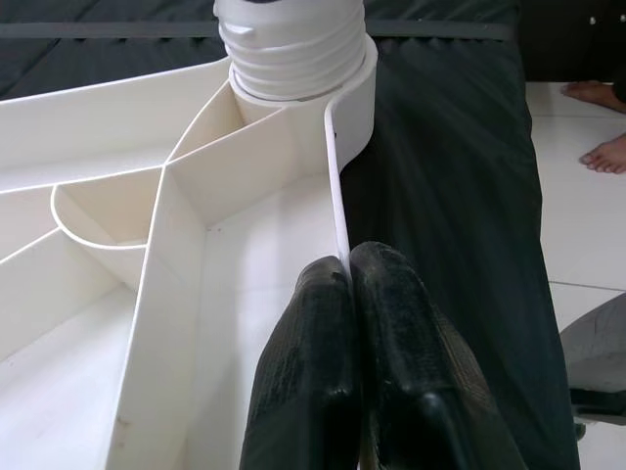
Weighing the surface at [213, 320] against the surface at [526, 352] for camera distance, the nearer is the surface at [526, 352].
Looking at the surface at [252, 58] and the surface at [208, 107], the camera sits closer to the surface at [252, 58].
Measured in 3D, the distance from the surface at [280, 358] to the surface at [208, 107] is 14 centimetres.
By my estimate, the surface at [366, 440] is 8 centimetres from the camera.
A string stretched from the surface at [252, 58] to the surface at [213, 320] would measure 10 centimetres.
The surface at [278, 389] sits 6 centimetres from the camera.
